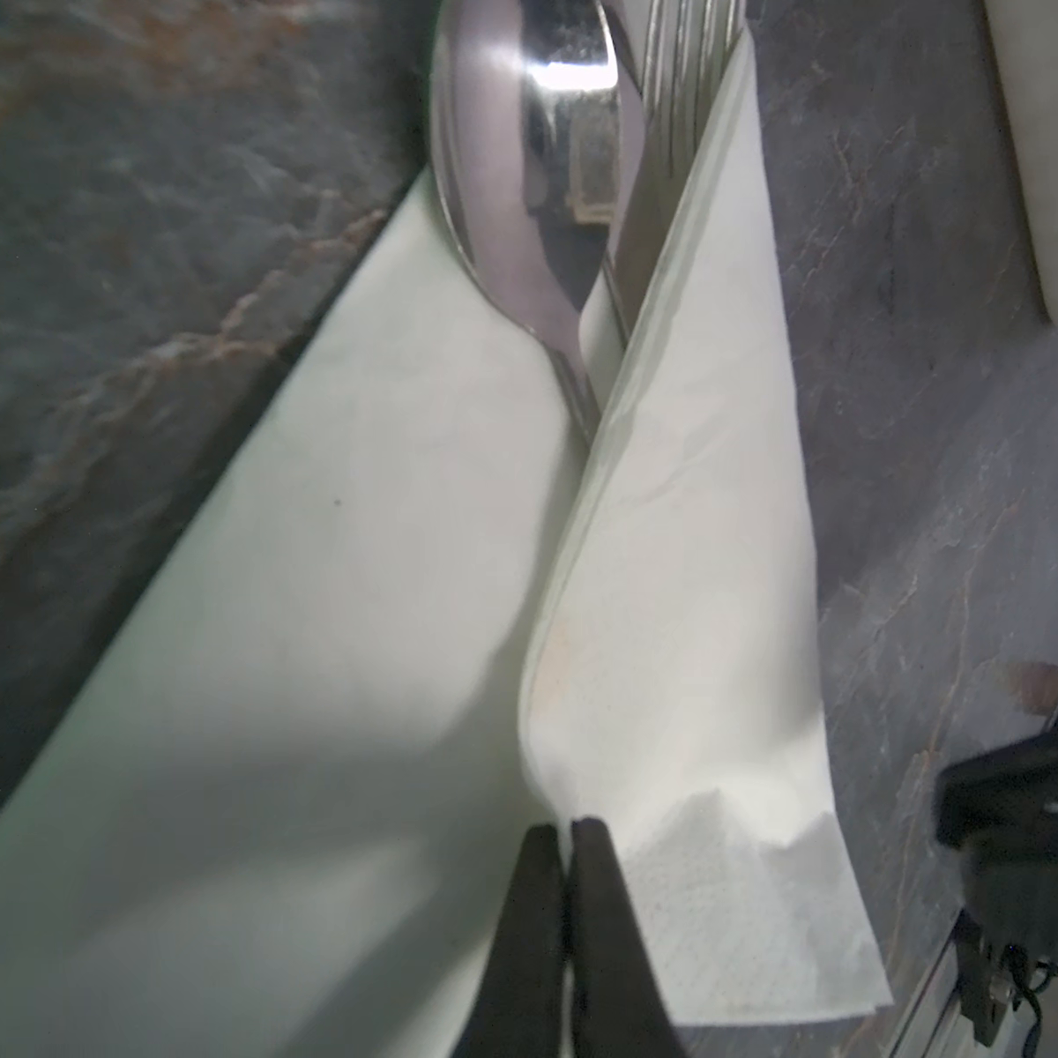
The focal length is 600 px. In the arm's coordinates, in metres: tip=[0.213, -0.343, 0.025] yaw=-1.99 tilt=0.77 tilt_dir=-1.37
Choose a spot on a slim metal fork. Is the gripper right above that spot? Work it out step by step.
Slim metal fork: pixel (675, 73)
Going straight down, the gripper lands at: (510, 837)
Error right in the picture ≈ 0.030 m
Error up in the picture ≈ 0.125 m
Picture right, in the arm's axes = (cos(yaw), sin(yaw)) = (cos(-1.99), sin(-1.99)) = (-0.407, -0.913)
Picture up, in the arm's axes = (-sin(yaw), cos(yaw)) = (0.913, -0.407)
Move = error right × picture right + error up × picture up = 0.030 × (-0.407, -0.913) + 0.125 × (0.913, -0.407) = (0.102, -0.078) m
Target = tip + move = (0.213, -0.343) + (0.102, -0.078) = (0.315, -0.421) m
Distance to move = √(0.102² + (-0.078)²) = 0.128 m
Lined up (within 0.02 m)? 0.128 ≥ 0.02, so no
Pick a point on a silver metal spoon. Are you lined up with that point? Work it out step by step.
Silver metal spoon: pixel (521, 183)
Going straight down, the gripper lands at: (510, 837)
Error right in the picture ≈ -0.005 m
Error up in the picture ≈ 0.096 m
Picture right, in the arm's axes = (cos(yaw), sin(yaw)) = (cos(-1.99), sin(-1.99)) = (-0.407, -0.913)
Picture up, in the arm's axes = (-sin(yaw), cos(yaw)) = (0.913, -0.407)
Move = error right × picture right + error up × picture up = -0.005 × (-0.407, -0.913) + 0.096 × (0.913, -0.407) = (0.090, -0.035) m
Target = tip + move = (0.213, -0.343) + (0.090, -0.035) = (0.303, -0.378) m
Distance to move = √(0.090² + (-0.035)²) = 0.097 m
Lined up (within 0.02 m)? 0.097 ≥ 0.02, so no
